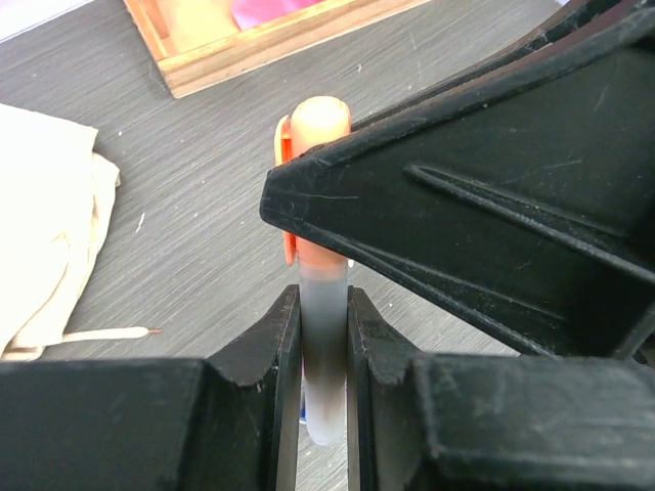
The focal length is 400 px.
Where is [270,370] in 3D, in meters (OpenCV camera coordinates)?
(-0.010, 0.022, 0.072)

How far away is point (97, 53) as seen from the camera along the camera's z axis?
0.52m

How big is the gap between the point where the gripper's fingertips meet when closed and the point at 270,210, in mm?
57

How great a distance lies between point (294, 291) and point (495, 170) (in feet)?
0.25

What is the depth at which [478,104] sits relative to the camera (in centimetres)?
7.7

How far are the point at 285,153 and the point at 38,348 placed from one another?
398 mm

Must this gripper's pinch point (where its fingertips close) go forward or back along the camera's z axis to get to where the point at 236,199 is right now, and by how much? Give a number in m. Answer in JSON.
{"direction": "forward", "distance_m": 0.315}

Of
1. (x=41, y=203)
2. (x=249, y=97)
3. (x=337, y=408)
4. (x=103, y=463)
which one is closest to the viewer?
(x=103, y=463)

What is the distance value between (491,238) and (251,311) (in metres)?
0.36

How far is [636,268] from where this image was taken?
0.07m

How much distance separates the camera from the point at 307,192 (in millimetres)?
96

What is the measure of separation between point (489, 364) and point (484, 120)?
0.06 metres

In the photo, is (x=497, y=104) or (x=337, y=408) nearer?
(x=497, y=104)

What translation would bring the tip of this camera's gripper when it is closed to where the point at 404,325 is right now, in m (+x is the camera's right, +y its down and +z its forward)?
(0.085, 0.067, 0.279)

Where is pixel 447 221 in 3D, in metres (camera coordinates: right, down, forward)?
(0.027, -0.006, 0.089)

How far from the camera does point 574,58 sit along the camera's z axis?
0.07 m

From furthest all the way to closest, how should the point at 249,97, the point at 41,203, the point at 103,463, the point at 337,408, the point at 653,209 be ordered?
1. the point at 249,97
2. the point at 41,203
3. the point at 337,408
4. the point at 653,209
5. the point at 103,463

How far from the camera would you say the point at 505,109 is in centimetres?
7.7

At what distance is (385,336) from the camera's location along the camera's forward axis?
0.309 ft

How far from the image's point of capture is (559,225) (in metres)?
0.08

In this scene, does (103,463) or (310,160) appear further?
(310,160)

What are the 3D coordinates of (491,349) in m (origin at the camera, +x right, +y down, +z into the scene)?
(0.175, 0.109, 0.426)

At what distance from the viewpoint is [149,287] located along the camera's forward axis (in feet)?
1.40

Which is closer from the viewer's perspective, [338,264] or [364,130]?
[364,130]

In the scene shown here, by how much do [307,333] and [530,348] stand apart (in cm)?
6.2

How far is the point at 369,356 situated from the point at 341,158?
0.142 feet

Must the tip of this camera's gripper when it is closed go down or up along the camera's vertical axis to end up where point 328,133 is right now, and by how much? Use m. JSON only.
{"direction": "up", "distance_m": 0.044}
